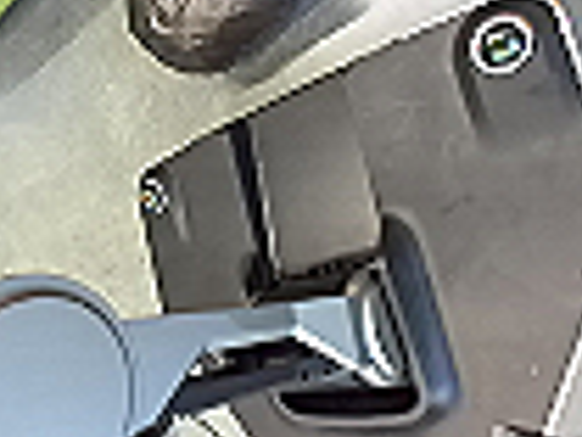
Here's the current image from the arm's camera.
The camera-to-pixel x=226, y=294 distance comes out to 29.0in.
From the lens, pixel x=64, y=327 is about 10.5in away.
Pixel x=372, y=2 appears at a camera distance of 32.3in.
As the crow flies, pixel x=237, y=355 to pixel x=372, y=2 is 24.4in.
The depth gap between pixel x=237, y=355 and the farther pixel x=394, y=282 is 2.9in.
